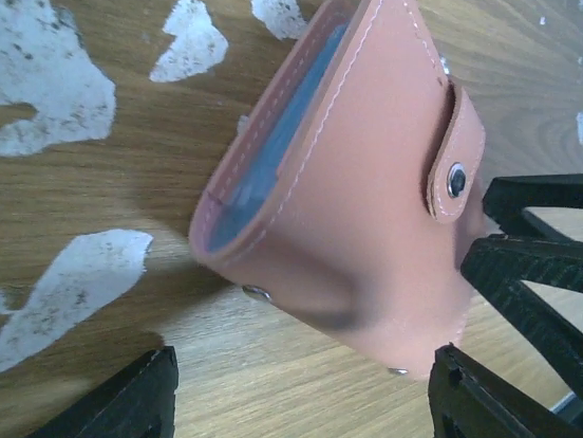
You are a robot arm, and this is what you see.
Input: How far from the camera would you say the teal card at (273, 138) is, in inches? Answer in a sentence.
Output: From where the picture was taken, the teal card at (273, 138) is about 3.7 inches away.
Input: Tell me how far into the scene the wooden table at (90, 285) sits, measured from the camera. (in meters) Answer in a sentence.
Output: The range from the camera to the wooden table at (90, 285) is 0.083 meters.
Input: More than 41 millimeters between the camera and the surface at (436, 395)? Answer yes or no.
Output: yes
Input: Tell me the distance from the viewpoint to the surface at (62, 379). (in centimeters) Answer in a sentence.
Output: From where the picture was taken, the surface at (62, 379) is about 8.3 centimeters away.
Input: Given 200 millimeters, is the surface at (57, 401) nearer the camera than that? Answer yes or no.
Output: yes
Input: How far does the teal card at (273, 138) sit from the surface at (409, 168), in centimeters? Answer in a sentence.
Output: The actual distance between the surface at (409, 168) and the teal card at (273, 138) is close to 3.6 centimeters.
